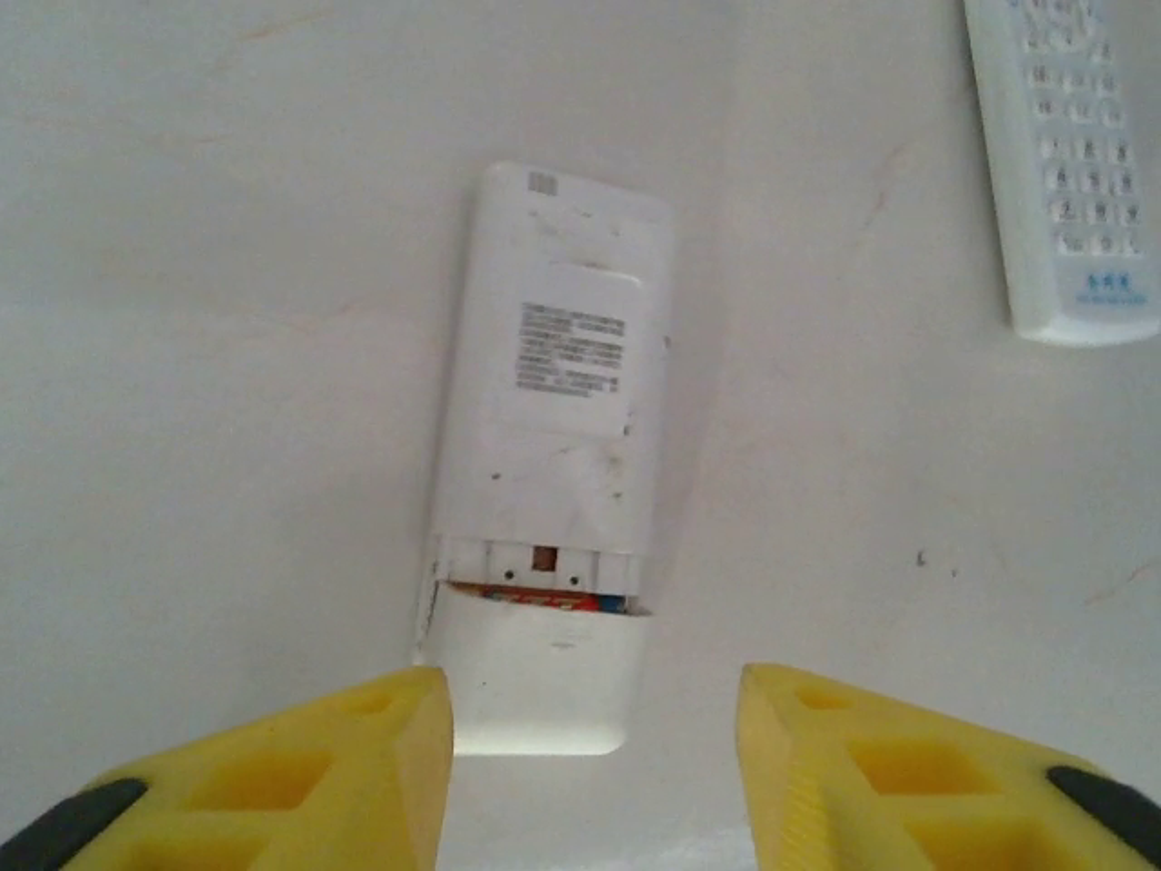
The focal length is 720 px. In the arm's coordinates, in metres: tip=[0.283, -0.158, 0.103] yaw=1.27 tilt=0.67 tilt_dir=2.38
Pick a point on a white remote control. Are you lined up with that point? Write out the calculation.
White remote control: pixel (1065, 180)
Where the gripper would land if lowered straight down: (488, 635)
Gap right in the image ≈ 0.178 m
Gap up in the image ≈ 0.129 m
Image right, in the arm's axes = (cos(yaw), sin(yaw)) = (cos(1.27), sin(1.27)) = (0.296, 0.955)
Image up, in the arm's axes = (-sin(yaw), cos(yaw)) = (-0.955, 0.296)
Move = gap right × image right + gap up × image up = 0.178 × (0.296, 0.955) + 0.129 × (-0.955, 0.296) = (-0.071, 0.208) m
New position = tip + move = (0.283, -0.158) + (-0.071, 0.208) = (0.212, 0.050) m
Distance to move = √((-0.071)² + 0.208²) = 0.220 m
Lined up (within 0.02 m)? 0.220 ≥ 0.02, so no
